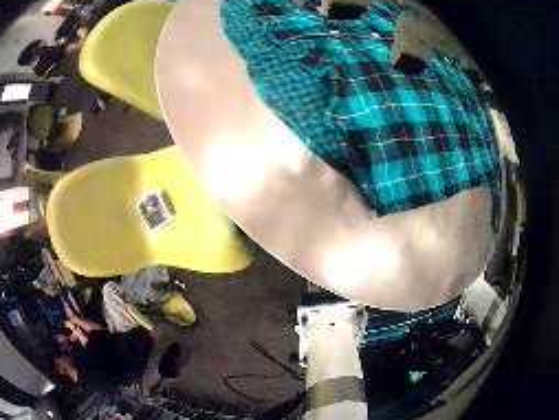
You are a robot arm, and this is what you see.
Where in the image do you see a round desk, and how far from the camera (in centimetres)?
(278, 188), 19.9 cm
